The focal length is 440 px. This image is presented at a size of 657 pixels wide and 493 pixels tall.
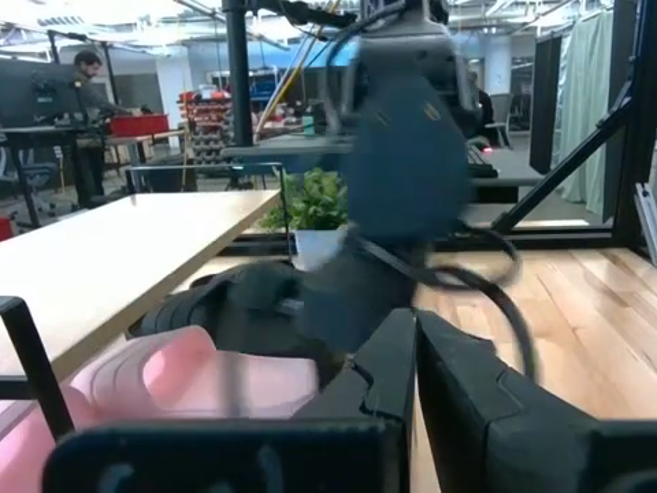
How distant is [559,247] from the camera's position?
28.68 inches

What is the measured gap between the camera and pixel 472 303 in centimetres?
56.7

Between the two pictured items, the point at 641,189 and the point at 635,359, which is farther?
the point at 641,189

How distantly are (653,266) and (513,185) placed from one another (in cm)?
41.6

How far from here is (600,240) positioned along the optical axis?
715 millimetres

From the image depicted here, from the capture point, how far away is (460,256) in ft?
2.376

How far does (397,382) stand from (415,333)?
0.022 metres

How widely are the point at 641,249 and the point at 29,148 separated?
427.1cm

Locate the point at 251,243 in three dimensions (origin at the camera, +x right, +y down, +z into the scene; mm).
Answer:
(-132, -6, 790)

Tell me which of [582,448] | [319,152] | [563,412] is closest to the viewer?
[582,448]

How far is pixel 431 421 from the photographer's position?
8.3cm

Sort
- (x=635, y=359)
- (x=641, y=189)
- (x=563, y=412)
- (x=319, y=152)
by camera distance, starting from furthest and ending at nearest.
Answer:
1. (x=319, y=152)
2. (x=641, y=189)
3. (x=635, y=359)
4. (x=563, y=412)

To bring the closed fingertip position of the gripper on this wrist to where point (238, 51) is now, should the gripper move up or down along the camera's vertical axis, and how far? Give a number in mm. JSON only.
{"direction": "up", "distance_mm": 509}

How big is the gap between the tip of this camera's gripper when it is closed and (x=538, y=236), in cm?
72.3

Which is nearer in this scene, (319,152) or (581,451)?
(581,451)

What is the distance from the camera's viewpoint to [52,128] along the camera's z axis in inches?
145.69

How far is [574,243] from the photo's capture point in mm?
725

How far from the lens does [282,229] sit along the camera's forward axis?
746 mm

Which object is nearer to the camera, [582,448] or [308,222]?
[582,448]

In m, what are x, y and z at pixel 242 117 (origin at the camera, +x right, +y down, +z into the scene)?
(-0.219, -0.337, 1.186)

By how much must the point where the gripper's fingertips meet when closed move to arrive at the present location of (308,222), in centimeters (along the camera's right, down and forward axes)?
(-5.0, -5.7, 59.1)

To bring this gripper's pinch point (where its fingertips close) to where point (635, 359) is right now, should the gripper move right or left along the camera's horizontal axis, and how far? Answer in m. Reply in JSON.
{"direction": "right", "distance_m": 0.293}

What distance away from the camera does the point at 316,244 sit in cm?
69.1

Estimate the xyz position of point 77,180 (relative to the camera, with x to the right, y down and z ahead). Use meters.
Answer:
(-2.042, -0.543, 3.835)

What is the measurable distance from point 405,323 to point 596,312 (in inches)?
20.65

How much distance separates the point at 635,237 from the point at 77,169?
160.13 inches
